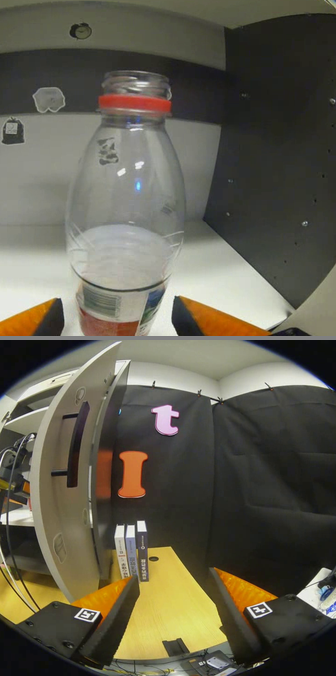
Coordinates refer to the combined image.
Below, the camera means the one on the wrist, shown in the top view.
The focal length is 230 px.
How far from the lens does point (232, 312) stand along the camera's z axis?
0.641 feet

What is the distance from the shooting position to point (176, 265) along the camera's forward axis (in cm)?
27.9

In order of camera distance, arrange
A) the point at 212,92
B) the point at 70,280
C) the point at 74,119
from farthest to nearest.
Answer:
the point at 212,92 → the point at 74,119 → the point at 70,280

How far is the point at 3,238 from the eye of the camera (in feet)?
0.817

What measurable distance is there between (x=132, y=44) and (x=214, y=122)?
7.70 inches

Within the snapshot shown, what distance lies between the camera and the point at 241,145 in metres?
0.339

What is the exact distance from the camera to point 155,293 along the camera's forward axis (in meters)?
0.096

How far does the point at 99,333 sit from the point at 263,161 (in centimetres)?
29.4

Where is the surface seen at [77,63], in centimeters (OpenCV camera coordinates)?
(-11.7, -17.7, 26.8)

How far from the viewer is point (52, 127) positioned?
0.916 ft

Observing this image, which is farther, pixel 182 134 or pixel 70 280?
pixel 182 134

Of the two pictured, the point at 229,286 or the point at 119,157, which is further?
the point at 229,286

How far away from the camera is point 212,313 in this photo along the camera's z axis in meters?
0.106

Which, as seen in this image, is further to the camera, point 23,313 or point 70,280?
point 70,280

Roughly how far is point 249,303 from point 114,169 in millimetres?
259

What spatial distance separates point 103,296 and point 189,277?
201mm

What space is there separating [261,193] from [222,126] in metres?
0.153

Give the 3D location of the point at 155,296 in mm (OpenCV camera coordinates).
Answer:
(-3, 76, 97)

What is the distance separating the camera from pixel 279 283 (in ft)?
0.756

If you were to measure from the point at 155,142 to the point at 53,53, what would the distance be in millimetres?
287

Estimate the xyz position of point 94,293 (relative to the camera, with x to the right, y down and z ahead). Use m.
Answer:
(-0.033, 0.069, 0.086)

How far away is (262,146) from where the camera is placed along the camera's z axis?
0.974ft

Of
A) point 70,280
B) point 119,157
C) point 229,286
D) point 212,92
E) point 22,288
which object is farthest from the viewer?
point 212,92
